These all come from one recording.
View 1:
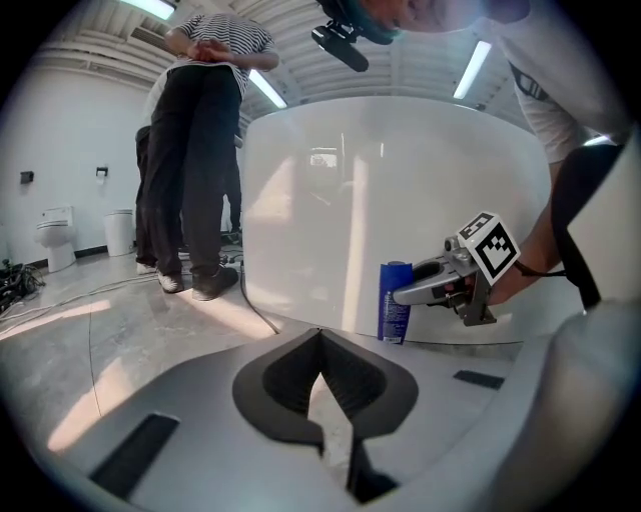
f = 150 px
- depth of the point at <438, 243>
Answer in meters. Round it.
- Approx. 0.26 m.
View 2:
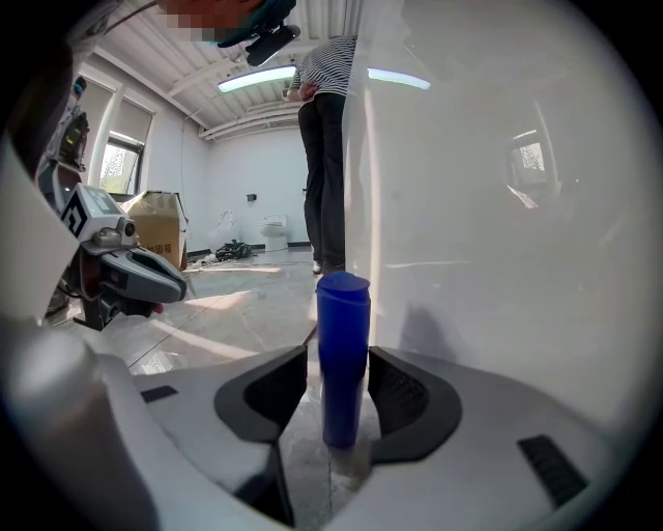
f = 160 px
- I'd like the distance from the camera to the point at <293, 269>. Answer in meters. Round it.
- Approx. 0.97 m.
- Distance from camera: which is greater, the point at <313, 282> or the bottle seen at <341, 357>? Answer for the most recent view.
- The point at <313, 282>.
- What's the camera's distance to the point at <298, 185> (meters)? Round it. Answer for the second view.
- Approx. 2.71 m.
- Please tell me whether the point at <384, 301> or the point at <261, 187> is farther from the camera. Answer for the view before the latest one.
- The point at <261, 187>.
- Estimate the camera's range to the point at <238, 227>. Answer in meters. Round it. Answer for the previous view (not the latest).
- Approx. 1.84 m.
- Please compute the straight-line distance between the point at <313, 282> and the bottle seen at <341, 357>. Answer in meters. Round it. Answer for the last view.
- Approx. 0.60 m.
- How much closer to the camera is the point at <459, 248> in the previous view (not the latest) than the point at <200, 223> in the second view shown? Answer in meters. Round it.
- 2.32 m.
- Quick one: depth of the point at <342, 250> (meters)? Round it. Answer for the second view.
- Approx. 0.64 m.
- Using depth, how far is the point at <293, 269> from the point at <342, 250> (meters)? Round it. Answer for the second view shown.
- Approx. 0.45 m.
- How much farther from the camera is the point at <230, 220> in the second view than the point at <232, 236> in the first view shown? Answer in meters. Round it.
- 1.01 m.
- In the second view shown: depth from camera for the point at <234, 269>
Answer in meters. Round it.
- Approx. 1.05 m.
